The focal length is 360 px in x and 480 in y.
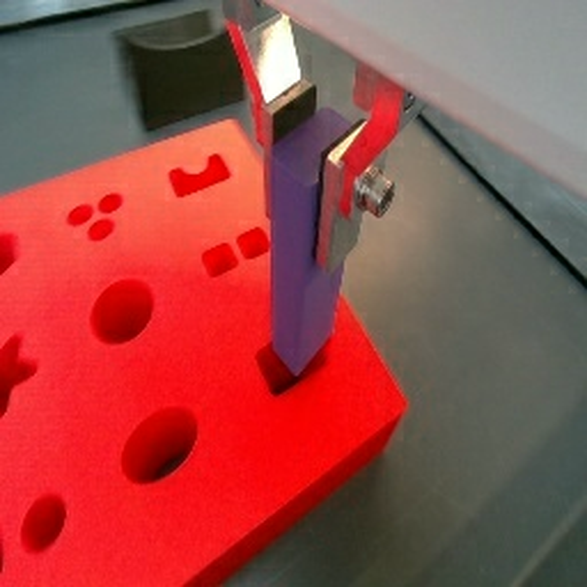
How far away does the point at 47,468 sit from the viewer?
0.550 ft

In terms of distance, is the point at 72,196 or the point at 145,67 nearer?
the point at 72,196

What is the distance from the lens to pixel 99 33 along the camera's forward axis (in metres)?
0.48

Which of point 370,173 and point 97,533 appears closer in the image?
point 370,173

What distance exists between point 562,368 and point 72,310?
1.121 feet

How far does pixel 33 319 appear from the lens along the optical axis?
0.20 meters

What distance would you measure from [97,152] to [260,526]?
0.32 metres

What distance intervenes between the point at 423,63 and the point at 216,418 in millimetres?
153

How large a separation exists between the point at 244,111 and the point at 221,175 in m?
0.14

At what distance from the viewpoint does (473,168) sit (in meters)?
0.37

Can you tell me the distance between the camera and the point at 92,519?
0.521 ft

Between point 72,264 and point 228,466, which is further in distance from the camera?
point 72,264

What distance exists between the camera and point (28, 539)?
6.18 inches

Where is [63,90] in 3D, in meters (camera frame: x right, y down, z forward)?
(-0.257, -0.177, 0.409)

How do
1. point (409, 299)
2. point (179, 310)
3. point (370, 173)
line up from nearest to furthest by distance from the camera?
1. point (370, 173)
2. point (179, 310)
3. point (409, 299)

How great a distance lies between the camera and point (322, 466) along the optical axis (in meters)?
0.18

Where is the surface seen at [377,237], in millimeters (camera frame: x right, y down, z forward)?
(81, -40, 323)

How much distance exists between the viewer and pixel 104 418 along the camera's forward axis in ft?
0.59

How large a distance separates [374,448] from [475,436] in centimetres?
8.2

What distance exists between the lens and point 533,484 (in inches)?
8.93

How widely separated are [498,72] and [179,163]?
24.9 cm

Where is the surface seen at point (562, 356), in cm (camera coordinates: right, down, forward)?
(21.3, 3.5, 27.3)

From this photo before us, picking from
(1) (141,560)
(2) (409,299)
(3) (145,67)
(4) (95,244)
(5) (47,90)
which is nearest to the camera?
(1) (141,560)
